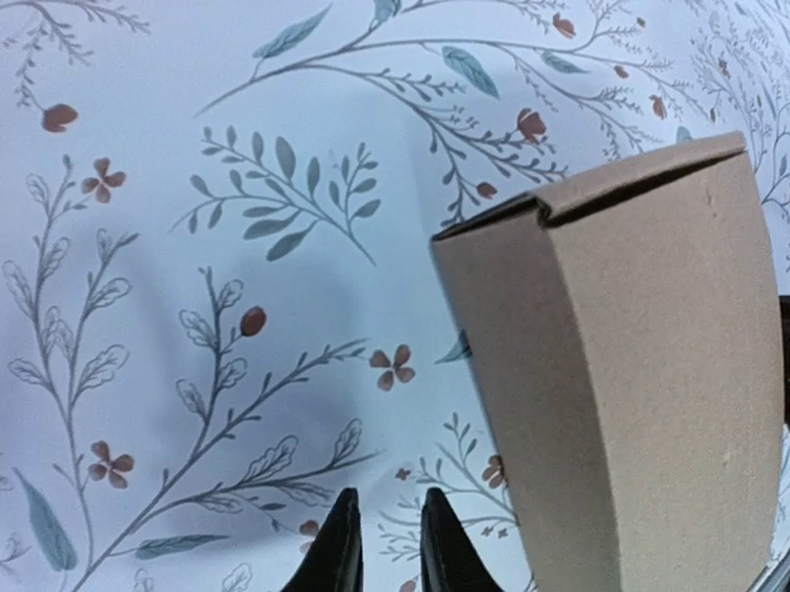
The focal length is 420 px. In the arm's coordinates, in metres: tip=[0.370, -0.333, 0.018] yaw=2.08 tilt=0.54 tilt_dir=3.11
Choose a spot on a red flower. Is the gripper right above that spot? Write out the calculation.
Red flower: at (108, 468)
Spot straight below the gripper: (373, 480)
Gap right in the image ~ -0.074 m
Gap up in the image ~ 0.005 m
Image right, in the arm's axes = (cos(yaw), sin(yaw)) = (cos(2.08), sin(2.08)) = (-0.487, 0.873)
Image up, in the arm's axes = (-sin(yaw), cos(yaw)) = (-0.873, -0.487)
Move = gap right * image right + gap up * image up = -0.074 * (-0.487, 0.873) + 0.005 * (-0.873, -0.487) = (0.032, -0.067) m
New position = tip + move = (0.370, -0.333) + (0.032, -0.067) = (0.402, -0.400) m
Distance to move = sqrt(0.032**2 + (-0.067)**2) = 0.074 m
Lined up (within 0.02 m)? 0.074 >= 0.02, so no
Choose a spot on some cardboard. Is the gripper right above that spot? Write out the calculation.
Cardboard: at (612, 292)
Spot straight below the gripper: (373, 480)
Gap right in the image ~ 0.030 m
Gap up in the image ~ 0.052 m
Image right, in the arm's axes = (cos(yaw), sin(yaw)) = (cos(2.08), sin(2.08)) = (-0.487, 0.873)
Image up, in the arm's axes = (-sin(yaw), cos(yaw)) = (-0.873, -0.487)
Move = gap right * image right + gap up * image up = 0.030 * (-0.487, 0.873) + 0.052 * (-0.873, -0.487) = (-0.060, 0.001) m
New position = tip + move = (0.370, -0.333) + (-0.060, 0.001) = (0.310, -0.332) m
Distance to move = sqrt((-0.060)**2 + 0.001**2) = 0.060 m
Lined up (within 0.02 m)? 0.060 >= 0.02, so no
